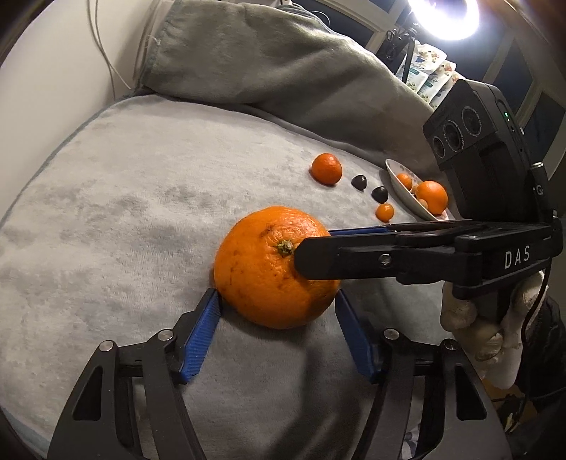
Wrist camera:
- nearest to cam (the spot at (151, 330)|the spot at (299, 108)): spot at (151, 330)
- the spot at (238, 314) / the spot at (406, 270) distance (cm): 9.1
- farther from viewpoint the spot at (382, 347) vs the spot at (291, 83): spot at (291, 83)
